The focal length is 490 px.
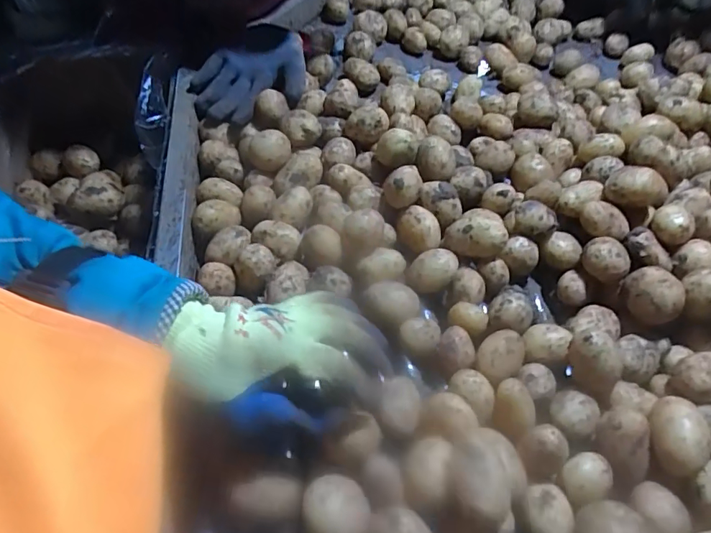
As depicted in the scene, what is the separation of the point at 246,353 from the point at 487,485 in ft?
0.634

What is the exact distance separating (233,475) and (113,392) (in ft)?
0.595

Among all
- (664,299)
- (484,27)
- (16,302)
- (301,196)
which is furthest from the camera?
(484,27)

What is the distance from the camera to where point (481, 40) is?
0.841 metres

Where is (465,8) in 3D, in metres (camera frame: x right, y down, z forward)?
(0.192, -0.450, 0.848)

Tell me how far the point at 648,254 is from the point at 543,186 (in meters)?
0.129

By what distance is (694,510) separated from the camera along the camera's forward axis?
0.389m

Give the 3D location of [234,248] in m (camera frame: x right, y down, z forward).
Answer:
(-0.126, -0.018, 0.507)

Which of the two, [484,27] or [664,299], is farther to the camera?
[484,27]

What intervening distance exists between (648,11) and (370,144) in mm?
583

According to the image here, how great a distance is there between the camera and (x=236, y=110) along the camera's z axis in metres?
0.612

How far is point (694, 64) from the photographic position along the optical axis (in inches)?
31.04

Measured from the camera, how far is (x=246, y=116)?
617mm

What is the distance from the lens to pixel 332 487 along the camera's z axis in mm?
370

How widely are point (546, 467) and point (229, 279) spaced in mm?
330

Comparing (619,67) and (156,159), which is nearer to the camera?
(156,159)

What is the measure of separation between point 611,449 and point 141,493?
0.357 meters

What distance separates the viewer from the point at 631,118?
0.636 m

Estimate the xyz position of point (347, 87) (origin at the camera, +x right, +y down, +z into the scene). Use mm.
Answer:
(-11, -242, 659)

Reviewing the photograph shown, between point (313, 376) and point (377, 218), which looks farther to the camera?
point (377, 218)

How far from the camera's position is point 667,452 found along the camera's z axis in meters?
0.381

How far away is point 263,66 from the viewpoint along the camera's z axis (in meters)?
0.662

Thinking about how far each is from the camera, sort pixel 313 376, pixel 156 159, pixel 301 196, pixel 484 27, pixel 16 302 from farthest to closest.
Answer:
pixel 484 27, pixel 156 159, pixel 301 196, pixel 313 376, pixel 16 302
